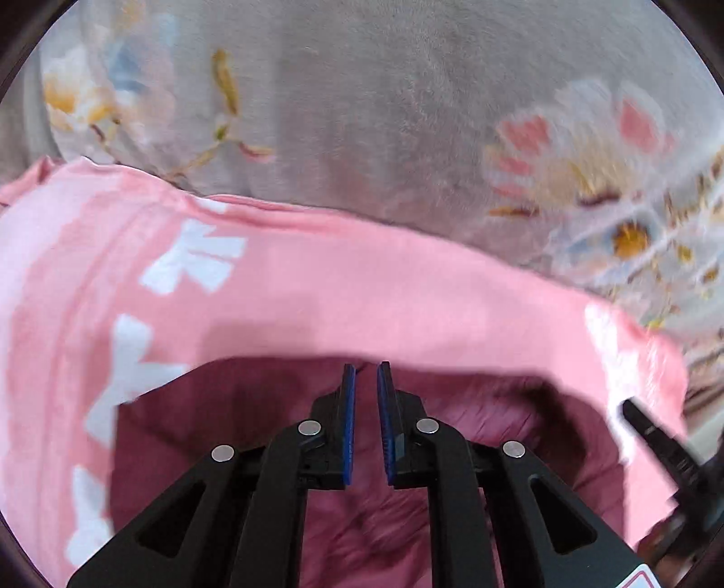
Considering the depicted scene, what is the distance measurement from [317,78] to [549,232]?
277 millimetres

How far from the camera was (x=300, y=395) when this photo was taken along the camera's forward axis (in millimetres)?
177

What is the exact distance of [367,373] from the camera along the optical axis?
0.20 metres

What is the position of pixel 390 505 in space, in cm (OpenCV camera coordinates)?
(1.8, 13.4, 15.0)

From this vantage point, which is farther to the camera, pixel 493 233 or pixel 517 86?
pixel 493 233

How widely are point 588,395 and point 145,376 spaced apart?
0.48 m

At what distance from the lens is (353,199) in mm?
267

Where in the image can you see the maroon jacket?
(201,449)

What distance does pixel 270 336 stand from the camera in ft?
0.71

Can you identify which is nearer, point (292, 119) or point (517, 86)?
point (517, 86)

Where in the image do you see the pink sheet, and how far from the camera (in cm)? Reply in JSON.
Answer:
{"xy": [362, 294], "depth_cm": 25.2}

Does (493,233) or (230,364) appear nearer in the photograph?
(230,364)

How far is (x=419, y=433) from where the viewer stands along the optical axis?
0.241ft

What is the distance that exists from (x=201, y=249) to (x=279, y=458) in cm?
24.5

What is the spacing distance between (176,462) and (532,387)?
0.831 ft

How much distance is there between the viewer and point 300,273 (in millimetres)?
253

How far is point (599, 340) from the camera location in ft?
1.08

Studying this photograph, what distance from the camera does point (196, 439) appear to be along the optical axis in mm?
146

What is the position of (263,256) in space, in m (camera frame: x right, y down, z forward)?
(-0.096, -0.045, 0.255)
